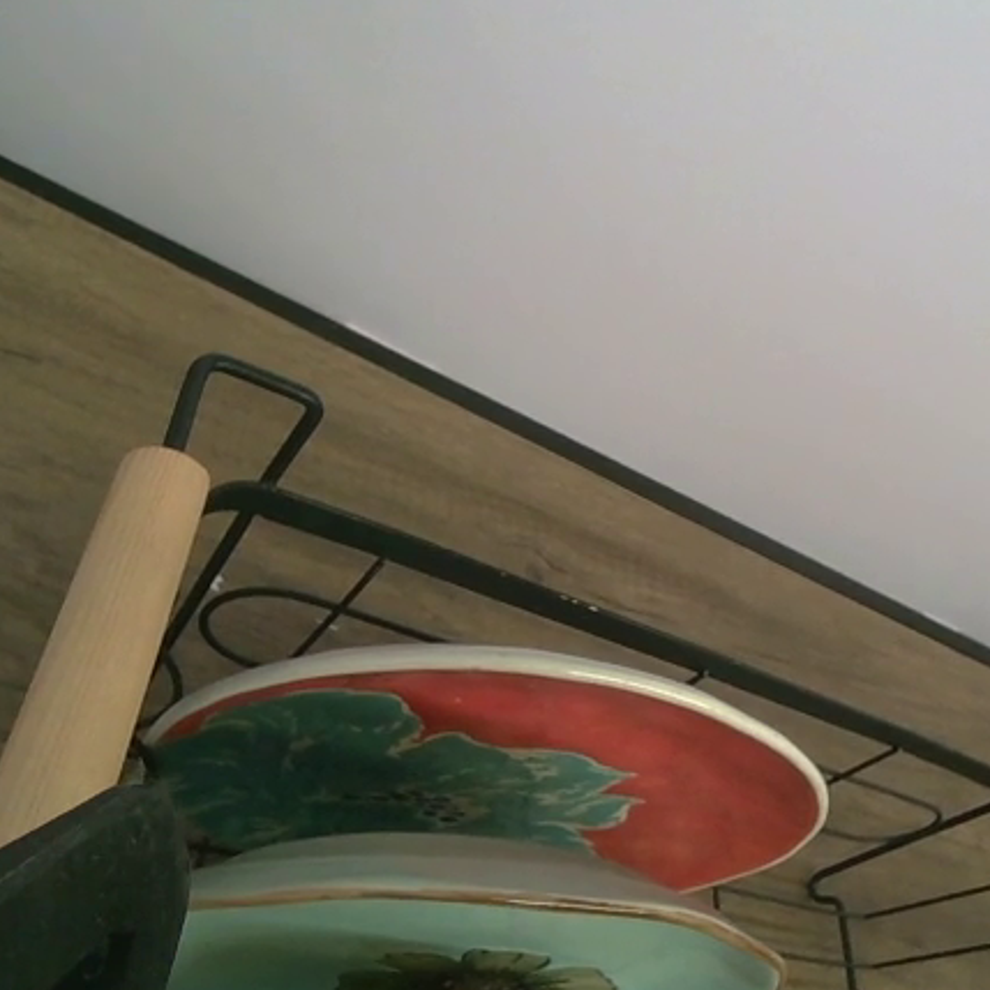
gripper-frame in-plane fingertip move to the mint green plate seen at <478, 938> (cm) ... 3.7 to the left, 17.0 down
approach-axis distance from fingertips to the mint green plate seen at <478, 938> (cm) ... 12.7
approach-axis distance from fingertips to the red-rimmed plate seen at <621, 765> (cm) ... 16.5
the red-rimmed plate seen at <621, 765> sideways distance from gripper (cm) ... 0.9 to the right
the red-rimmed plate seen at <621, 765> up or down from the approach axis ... down
